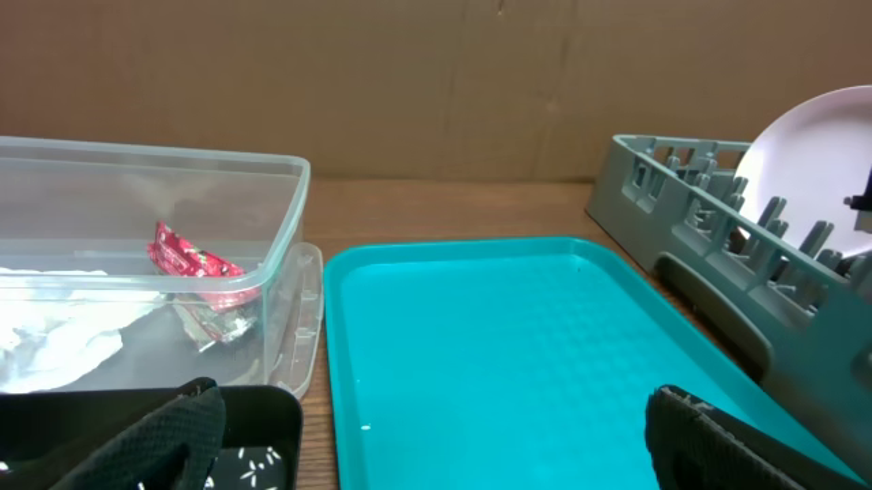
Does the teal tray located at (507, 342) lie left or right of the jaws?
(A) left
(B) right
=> B
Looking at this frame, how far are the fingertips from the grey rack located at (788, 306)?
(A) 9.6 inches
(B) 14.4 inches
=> B
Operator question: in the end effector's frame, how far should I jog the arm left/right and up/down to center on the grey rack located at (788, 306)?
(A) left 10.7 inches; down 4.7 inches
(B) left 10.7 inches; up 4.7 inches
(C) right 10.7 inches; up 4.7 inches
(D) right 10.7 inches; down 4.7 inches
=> D
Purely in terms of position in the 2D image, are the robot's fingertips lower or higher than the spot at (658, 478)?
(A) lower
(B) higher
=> B
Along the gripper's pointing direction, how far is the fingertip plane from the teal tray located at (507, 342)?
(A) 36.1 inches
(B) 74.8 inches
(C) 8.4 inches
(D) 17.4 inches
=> C
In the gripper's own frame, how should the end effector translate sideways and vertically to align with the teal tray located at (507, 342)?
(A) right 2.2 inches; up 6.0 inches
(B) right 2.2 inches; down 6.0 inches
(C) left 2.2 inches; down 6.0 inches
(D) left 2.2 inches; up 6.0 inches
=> B
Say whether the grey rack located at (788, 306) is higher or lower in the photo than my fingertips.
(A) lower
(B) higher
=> B
